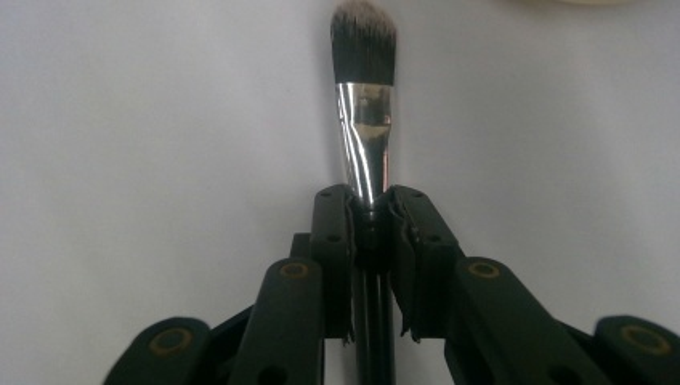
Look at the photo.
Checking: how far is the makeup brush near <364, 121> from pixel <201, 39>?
2.3 in.
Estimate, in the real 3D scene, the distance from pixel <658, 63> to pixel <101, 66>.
6.7 in.
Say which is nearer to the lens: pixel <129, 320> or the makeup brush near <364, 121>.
The makeup brush near <364, 121>.
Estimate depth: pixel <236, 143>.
4.2 in.
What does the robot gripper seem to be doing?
Gripping a makeup brush
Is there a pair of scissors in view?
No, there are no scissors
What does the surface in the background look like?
A plain, pale white or grey surface
